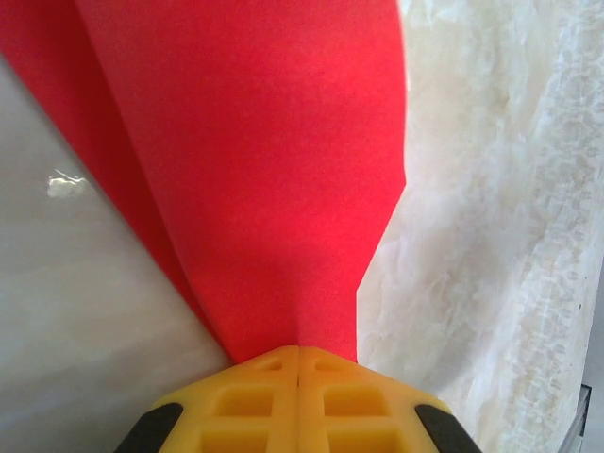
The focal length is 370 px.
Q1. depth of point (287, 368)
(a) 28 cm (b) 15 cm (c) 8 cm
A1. (c)

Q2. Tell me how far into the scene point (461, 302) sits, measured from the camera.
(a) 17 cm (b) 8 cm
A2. (a)

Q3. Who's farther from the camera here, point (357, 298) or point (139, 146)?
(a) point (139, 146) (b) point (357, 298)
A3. (b)

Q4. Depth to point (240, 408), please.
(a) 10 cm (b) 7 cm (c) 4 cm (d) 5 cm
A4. (b)

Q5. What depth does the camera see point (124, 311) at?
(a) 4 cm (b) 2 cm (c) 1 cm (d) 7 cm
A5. (d)

